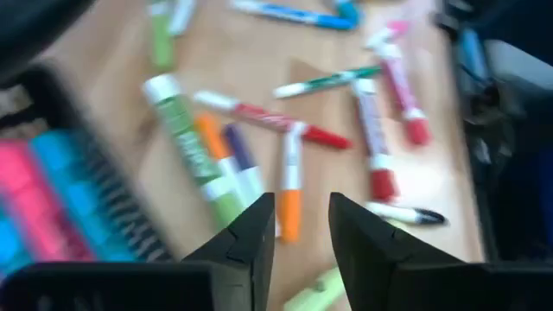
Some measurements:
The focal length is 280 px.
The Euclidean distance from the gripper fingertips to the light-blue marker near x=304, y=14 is 0.241 meters.
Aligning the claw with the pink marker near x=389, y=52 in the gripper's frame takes 0.112 meters to the right and 0.061 meters up.
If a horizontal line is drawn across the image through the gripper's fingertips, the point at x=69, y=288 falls below it.
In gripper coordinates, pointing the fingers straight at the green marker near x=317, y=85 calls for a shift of 0.026 meters to the right and 0.031 meters up.
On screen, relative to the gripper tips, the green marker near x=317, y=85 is higher.
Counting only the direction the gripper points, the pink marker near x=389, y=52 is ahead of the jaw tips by 0.235 meters.
